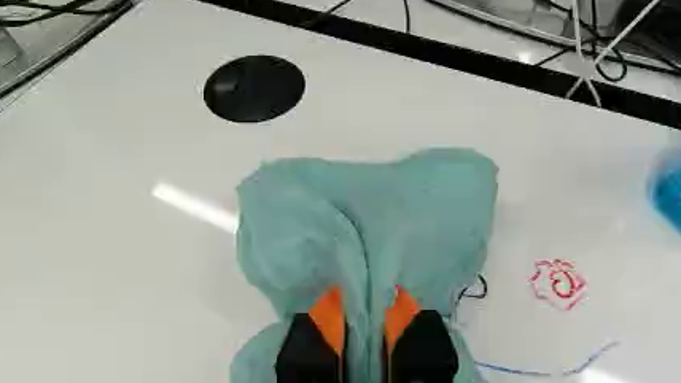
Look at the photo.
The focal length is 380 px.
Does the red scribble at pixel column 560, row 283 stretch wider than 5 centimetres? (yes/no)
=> no
